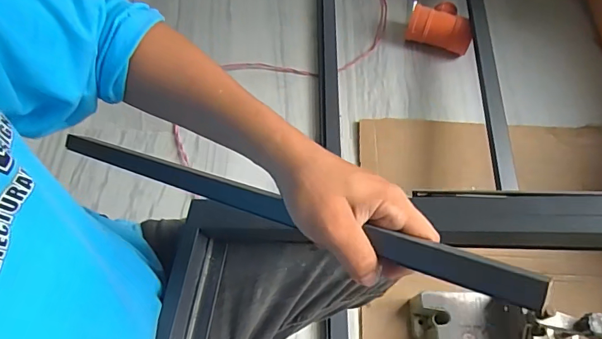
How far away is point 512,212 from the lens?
380 millimetres

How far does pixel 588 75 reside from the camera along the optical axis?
3.681ft

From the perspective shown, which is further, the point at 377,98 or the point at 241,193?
the point at 377,98

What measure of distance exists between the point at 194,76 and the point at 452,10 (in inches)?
38.41

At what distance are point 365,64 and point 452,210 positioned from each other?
2.582 feet

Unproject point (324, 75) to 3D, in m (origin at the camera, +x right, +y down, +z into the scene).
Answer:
(0.060, -0.242, 1.116)

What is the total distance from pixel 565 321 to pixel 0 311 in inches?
28.24

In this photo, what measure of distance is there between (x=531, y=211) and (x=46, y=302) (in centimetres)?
37.5

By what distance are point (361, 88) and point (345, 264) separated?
0.87 m

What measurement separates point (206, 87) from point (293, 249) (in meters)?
0.22

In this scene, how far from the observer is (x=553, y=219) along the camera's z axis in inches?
14.49

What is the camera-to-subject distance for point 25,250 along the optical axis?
252 millimetres

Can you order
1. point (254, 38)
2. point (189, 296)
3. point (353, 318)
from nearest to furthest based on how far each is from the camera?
point (189, 296), point (353, 318), point (254, 38)

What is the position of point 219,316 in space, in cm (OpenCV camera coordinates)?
(-8.7, 15.6, 46.2)

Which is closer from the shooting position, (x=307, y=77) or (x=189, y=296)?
(x=189, y=296)

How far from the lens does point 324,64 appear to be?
1.12 meters

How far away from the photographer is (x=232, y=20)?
1.25 m

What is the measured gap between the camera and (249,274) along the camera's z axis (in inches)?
18.79

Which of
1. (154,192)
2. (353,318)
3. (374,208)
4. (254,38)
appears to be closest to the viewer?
(374,208)

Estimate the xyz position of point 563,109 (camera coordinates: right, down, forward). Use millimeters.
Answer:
(693, -159, 1148)

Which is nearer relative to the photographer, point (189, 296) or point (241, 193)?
point (241, 193)

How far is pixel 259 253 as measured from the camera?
1.593 feet

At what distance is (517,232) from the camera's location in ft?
1.23
